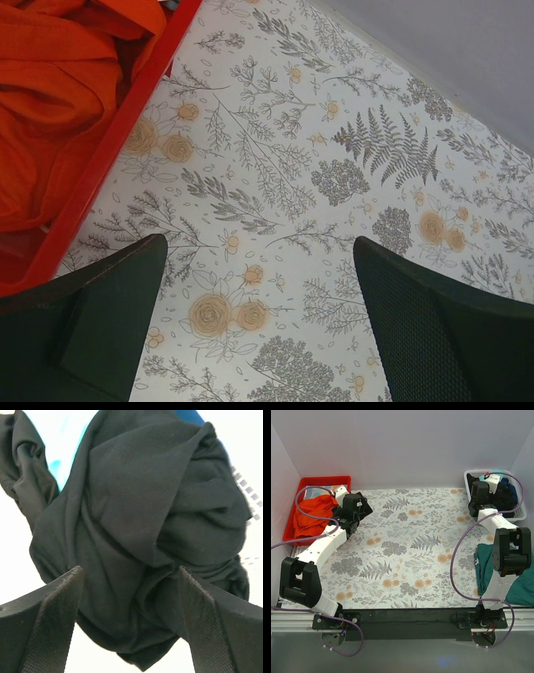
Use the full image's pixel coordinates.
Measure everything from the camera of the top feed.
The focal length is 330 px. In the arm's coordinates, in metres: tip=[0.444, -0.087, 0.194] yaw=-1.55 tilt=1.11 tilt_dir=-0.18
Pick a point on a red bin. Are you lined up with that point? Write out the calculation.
Red bin: pixel (117, 134)
Going straight down, the gripper lands at: (192, 255)
Offset right in the image ~ -0.069 m
Offset up in the image ~ 0.078 m
Image right, in the arm's axes = (cos(yaw), sin(yaw)) = (cos(-1.55), sin(-1.55)) = (0.021, -1.000)
Image up, in the arm's axes = (-sin(yaw), cos(yaw)) = (1.000, 0.021)
Move = offset right * image right + offset up * image up = -0.069 * (0.021, -1.000) + 0.078 * (1.000, 0.021) = (0.077, 0.071) m
Target = tip + move = (0.444, -0.087) + (0.077, 0.071) = (0.521, -0.016) m
Length of the move = sqrt(0.077**2 + 0.071**2) = 0.105 m
Lined up (within 0.02 m)? 0.105 >= 0.02, so no
